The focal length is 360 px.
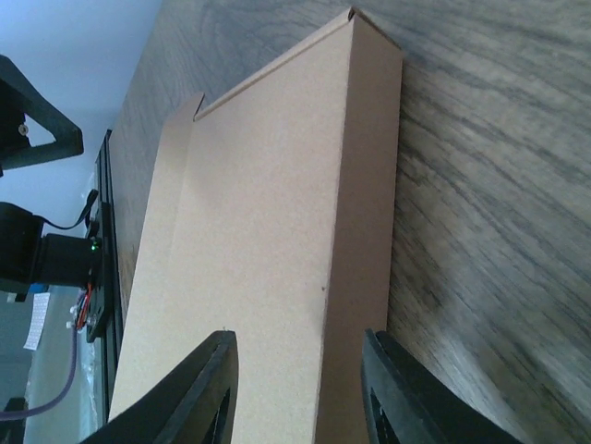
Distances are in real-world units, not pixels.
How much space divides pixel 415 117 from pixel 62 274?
1.454ft

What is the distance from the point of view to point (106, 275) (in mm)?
420

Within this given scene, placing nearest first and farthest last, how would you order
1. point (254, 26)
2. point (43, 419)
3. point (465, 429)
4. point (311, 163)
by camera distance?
point (465, 429), point (311, 163), point (254, 26), point (43, 419)

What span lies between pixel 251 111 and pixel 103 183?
0.507 m

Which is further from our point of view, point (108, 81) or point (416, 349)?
point (108, 81)

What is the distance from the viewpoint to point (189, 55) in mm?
368

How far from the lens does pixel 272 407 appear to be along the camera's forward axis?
11.5 cm

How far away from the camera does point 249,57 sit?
25.9 centimetres

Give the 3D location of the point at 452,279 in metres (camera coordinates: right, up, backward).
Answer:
(0.050, -0.018, -0.113)

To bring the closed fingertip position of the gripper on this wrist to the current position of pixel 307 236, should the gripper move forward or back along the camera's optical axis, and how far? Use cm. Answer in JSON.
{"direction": "forward", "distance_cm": 2.5}

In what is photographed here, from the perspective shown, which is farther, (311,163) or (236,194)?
(236,194)

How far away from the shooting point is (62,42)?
561mm

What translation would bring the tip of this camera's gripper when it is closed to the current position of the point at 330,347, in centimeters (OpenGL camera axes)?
(0.9, -0.3, -1.2)

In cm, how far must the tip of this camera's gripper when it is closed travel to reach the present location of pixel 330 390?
2.0

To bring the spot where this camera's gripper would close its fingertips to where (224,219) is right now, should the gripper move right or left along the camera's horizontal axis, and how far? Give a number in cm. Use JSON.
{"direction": "left", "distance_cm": 3.3}

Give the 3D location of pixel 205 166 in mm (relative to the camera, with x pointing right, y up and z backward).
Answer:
(-48, 30, -194)

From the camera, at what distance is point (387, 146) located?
0.133 m

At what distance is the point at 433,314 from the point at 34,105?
221 mm

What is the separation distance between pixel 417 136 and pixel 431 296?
59 millimetres

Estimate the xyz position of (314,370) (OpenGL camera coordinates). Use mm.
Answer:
(6, -44, -106)

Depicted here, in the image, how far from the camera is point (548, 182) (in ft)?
0.322

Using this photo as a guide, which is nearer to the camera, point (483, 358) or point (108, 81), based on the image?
point (483, 358)

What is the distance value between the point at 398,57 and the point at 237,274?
0.108 meters

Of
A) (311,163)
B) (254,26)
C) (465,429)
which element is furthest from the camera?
(254,26)

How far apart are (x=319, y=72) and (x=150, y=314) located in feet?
0.527

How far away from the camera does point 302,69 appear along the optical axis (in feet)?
0.469

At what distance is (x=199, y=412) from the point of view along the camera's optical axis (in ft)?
0.205
